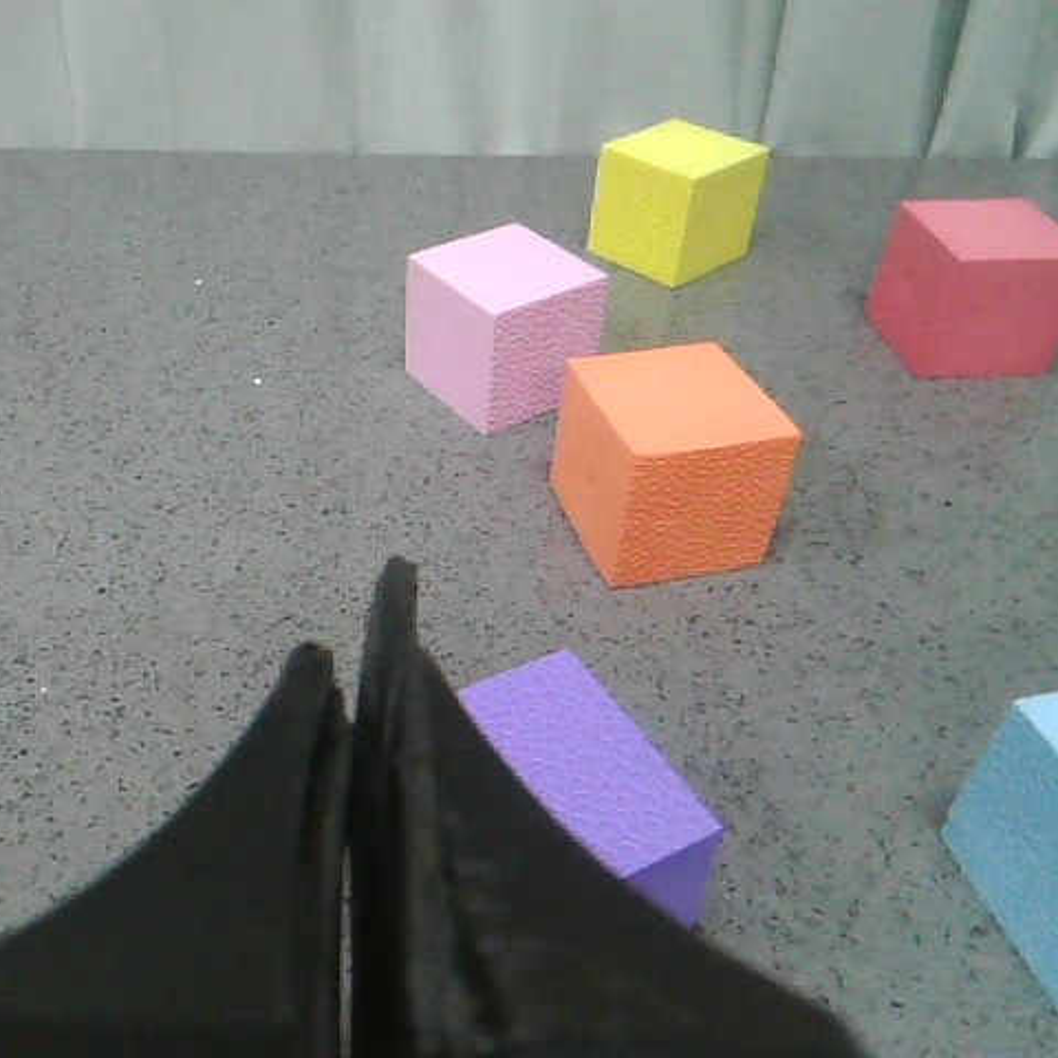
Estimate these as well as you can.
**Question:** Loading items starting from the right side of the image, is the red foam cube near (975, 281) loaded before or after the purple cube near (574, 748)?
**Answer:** before

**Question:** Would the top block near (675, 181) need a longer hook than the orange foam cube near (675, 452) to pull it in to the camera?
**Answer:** yes

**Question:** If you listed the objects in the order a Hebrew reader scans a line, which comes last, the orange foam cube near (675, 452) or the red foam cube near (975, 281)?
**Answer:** the orange foam cube

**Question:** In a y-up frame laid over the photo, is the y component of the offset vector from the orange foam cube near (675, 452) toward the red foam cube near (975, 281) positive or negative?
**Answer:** positive

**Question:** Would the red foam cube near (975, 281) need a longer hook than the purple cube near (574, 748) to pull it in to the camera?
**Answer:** yes

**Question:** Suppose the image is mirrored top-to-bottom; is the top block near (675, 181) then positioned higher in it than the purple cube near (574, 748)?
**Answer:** no

